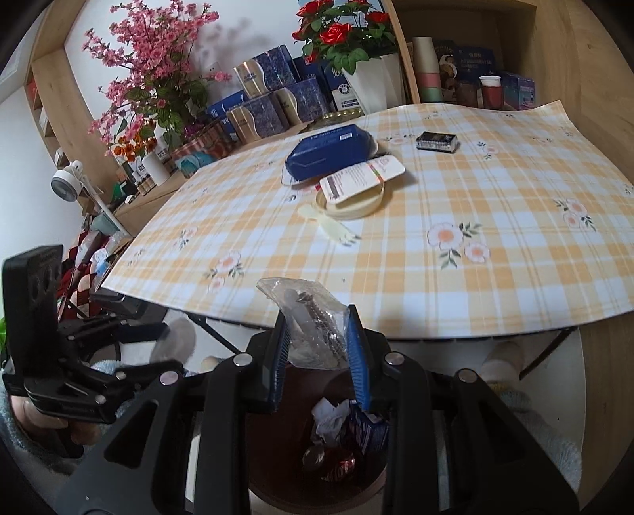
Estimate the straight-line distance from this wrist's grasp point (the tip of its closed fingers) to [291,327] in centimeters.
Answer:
2.1

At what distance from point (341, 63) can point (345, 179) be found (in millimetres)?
358

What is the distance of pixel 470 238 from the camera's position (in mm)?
211

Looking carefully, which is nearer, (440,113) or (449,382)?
(449,382)

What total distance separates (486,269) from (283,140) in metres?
0.622

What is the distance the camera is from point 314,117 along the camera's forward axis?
0.817 meters

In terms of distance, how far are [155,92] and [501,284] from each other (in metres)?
1.356

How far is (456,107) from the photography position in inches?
18.37

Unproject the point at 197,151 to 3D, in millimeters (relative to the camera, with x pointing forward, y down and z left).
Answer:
(797, -395, 462)

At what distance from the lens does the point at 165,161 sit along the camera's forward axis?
3.925 feet

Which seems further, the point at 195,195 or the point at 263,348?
the point at 195,195

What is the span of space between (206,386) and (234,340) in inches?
33.58

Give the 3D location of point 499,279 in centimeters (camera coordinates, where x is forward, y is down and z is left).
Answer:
(17.0, 2.2, -16.0)

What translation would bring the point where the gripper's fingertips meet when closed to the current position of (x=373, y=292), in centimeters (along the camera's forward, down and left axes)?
(8.2, -0.3, -4.9)

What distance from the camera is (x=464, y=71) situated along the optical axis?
1.763 feet

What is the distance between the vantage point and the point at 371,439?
1.085ft

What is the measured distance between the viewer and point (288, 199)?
1.238ft

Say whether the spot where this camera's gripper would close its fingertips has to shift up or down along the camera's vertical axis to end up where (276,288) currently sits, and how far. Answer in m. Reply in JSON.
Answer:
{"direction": "up", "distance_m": 0.019}

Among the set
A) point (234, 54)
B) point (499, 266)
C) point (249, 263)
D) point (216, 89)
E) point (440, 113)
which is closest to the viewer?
point (499, 266)

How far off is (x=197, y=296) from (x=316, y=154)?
0.846 ft

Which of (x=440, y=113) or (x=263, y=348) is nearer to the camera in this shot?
(x=263, y=348)

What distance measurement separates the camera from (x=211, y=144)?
0.817 metres

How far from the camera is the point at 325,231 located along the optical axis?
0.953 ft

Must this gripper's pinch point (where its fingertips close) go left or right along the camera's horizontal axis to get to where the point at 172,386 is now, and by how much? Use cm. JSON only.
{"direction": "left", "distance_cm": 4.8}

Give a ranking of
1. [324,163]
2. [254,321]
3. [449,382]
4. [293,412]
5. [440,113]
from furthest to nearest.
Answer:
[440,113], [293,412], [324,163], [254,321], [449,382]

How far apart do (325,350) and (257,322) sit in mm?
134

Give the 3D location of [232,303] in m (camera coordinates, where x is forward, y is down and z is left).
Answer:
(0.258, 0.056, 0.095)
